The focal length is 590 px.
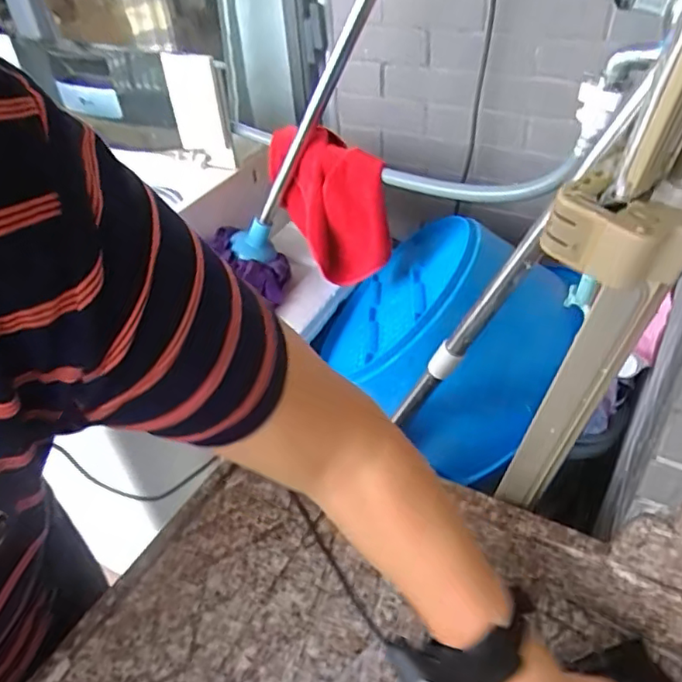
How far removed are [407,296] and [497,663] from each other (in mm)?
478

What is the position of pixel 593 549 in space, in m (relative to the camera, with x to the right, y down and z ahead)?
(0.217, 0.179, 0.510)

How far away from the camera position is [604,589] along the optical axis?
1.746 ft

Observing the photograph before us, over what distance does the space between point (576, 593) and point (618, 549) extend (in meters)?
0.09

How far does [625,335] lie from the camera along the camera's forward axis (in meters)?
0.41

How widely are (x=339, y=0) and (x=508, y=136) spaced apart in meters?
0.34

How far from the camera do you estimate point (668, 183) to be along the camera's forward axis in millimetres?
359

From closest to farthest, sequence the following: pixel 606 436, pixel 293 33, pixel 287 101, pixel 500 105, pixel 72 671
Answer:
pixel 72 671, pixel 606 436, pixel 500 105, pixel 293 33, pixel 287 101

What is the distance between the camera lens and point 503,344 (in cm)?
73.2

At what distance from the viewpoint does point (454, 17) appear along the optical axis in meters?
0.78

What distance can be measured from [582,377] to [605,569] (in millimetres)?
188

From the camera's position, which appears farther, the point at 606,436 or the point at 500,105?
the point at 500,105

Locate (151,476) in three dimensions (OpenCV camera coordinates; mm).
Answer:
(-292, 209, 917)

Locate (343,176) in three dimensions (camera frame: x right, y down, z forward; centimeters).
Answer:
(0.4, -21.4, 77.1)

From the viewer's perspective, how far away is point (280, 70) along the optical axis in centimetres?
116.8

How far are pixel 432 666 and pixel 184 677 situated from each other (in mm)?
211

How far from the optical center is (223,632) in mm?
510

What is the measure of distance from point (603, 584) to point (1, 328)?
52.9 cm

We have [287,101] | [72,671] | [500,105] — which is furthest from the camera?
[287,101]

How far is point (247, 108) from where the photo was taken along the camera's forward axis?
1.31 meters

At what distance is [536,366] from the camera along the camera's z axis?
2.377 ft

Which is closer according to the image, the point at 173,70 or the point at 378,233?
the point at 378,233

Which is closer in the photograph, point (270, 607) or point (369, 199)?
point (270, 607)
